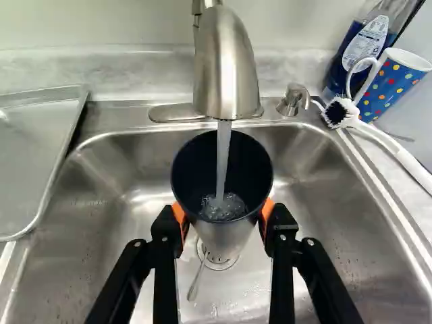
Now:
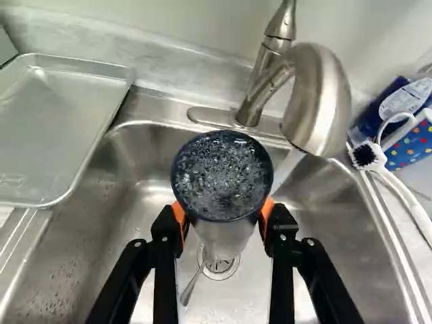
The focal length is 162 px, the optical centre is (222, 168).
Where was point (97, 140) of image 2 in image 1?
[57, 163]
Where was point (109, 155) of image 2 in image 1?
[79, 176]
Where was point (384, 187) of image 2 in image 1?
[364, 139]
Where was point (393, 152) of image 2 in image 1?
[365, 102]
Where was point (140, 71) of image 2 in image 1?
[94, 85]
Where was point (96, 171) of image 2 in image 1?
[69, 193]
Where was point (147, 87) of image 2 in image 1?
[104, 100]
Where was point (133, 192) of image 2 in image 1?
[120, 205]
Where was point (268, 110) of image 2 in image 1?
hidden
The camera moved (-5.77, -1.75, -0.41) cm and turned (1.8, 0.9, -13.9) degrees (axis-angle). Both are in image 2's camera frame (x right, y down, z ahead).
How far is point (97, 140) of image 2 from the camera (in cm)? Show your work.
In image 1: (57, 163)
Lens distortion: small
Corrected for the turn = (57, 163) rotated by (-1.8, -0.9, 13.9) degrees = (58, 128)
Disparity in x = 58 - 97 = -39 px
Pixels from centre = 58 - 222 = -164 px
Depth = (focal length * move right - pixels from centre * move ahead) / disparity = (162 * (-5.77) - (-164) * (-0.41)) / (-39) = (-934.74 - 67.24) / (-39) = -1001.98 / (-39) = 25.7 cm
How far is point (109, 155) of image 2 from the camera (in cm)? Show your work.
In image 1: (79, 176)
Lens distortion: small
Corrected for the turn = (79, 176) rotated by (-1.8, -0.9, 13.9) degrees = (76, 146)
Disparity in x = 76 - 109 = -33 px
Pixels from centre = 76 - 222 = -146 px
Depth = (focal length * move right - pixels from centre * move ahead) / disparity = (162 * (-5.77) - (-146) * (-0.41)) / (-33) = (-934.74 - 59.86) / (-33) = -994.6 / (-33) = 30.1 cm
